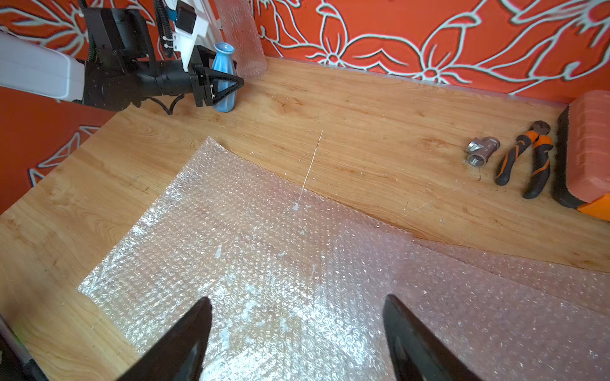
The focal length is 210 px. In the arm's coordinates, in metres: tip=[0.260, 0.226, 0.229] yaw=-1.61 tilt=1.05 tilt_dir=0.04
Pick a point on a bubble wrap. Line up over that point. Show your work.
Bubble wrap: pixel (297, 270)
Going straight down, the gripper lands at: (320, 327)
Gap right in the picture ≈ -0.031 m
Gap up in the picture ≈ 0.065 m
Picture right, in the arm's axes = (cos(yaw), sin(yaw)) = (cos(-1.61), sin(-1.61)) = (-0.039, -0.999)
Picture up, in the arm's axes = (-sin(yaw), cos(yaw)) = (0.999, -0.039)
Move = gap right · picture right + gap up · picture up = -0.031 · (-0.039, -0.999) + 0.065 · (0.999, -0.039) = (0.066, 0.028) m
Target = tip + move = (0.260, 0.226) + (0.066, 0.028) = (0.326, 0.254) m
Length of the move = √(0.066² + 0.028²) = 0.072 m
Lined up before moving (within 0.02 m)? 0.072 ≥ 0.02, so no
